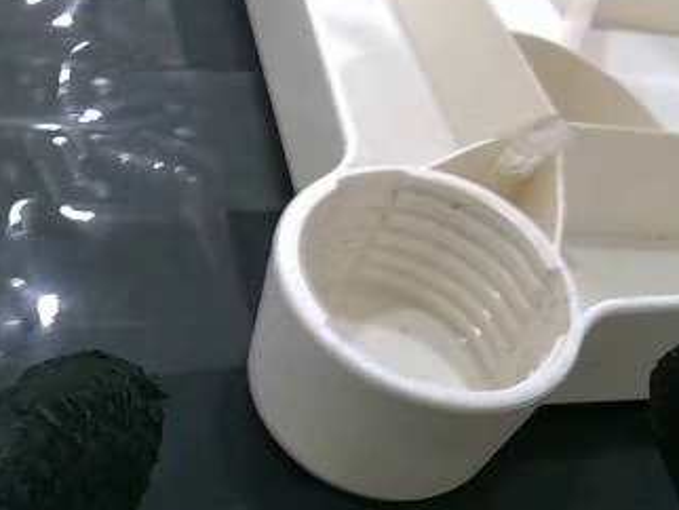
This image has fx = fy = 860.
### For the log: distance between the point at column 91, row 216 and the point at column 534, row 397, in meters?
Straight line: 0.111 m.

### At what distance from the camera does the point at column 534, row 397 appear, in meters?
The depth is 0.139 m.

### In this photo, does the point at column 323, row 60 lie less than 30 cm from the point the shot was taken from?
Yes.

